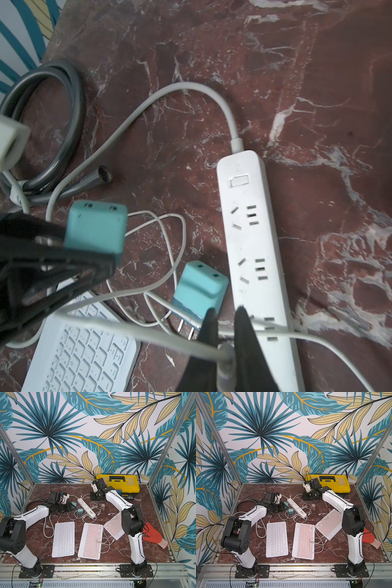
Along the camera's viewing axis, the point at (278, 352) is 15.7 centimeters out.
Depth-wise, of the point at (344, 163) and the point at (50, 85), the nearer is the point at (344, 163).
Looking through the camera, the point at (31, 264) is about 15.9 centimeters away.
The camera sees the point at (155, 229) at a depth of 26.5 centimeters.
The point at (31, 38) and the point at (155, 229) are 47.8 centimeters apart.
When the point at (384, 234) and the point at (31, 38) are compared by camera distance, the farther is the point at (31, 38).
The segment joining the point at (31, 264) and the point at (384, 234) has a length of 25.1 centimeters.
